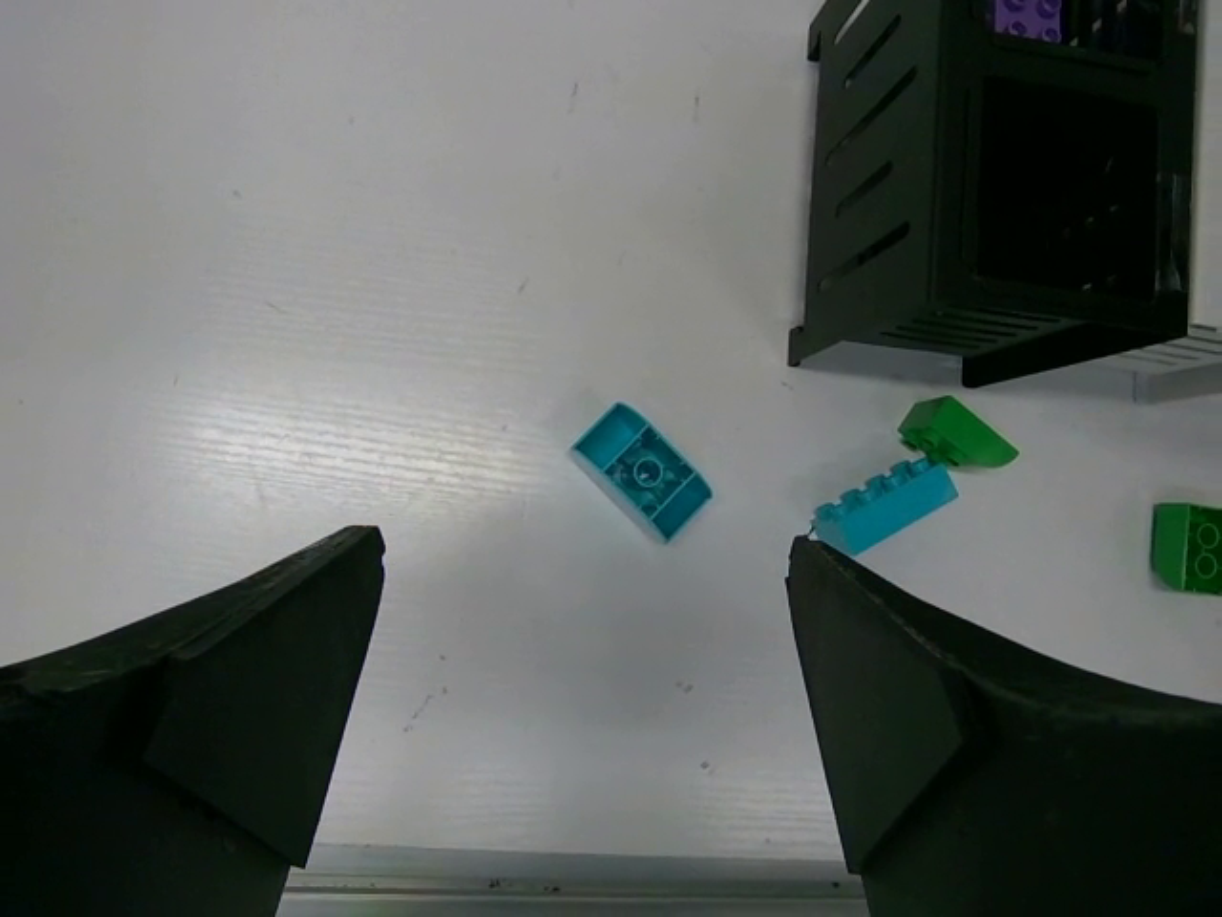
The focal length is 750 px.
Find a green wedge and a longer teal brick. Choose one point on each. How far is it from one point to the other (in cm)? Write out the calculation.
Green wedge: pixel (957, 434), depth ≈ 36.7 cm
Longer teal brick: pixel (884, 507), depth ≈ 36.0 cm
Offset across the image ≈ 5.2 cm
Depth offset = 36.7 - 36.0 = 0.7 cm
Distance = √(offset across the image² + depth offset²) = √(5.2² + 0.7²) = 5.2 cm
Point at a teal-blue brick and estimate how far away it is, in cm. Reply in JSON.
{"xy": [642, 470], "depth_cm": 34.3}
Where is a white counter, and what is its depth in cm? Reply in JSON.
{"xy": [289, 287], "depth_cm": 35.3}
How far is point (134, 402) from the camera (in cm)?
34.0
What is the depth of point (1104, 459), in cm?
41.4
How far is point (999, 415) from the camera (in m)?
0.406
